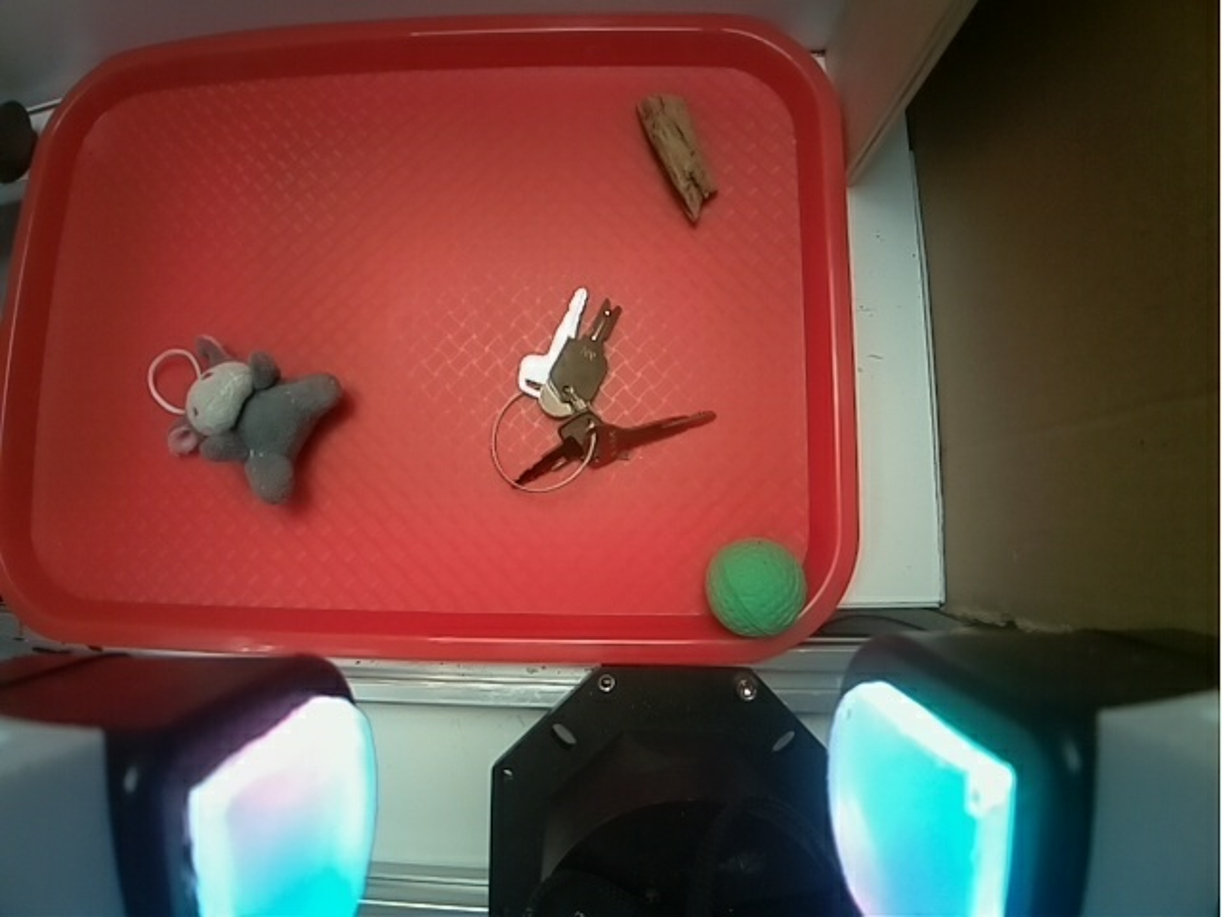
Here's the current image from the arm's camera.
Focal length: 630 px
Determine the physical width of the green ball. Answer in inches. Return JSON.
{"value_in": 1.6}
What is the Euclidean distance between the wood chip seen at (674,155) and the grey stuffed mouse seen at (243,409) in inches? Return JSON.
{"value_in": 9.4}
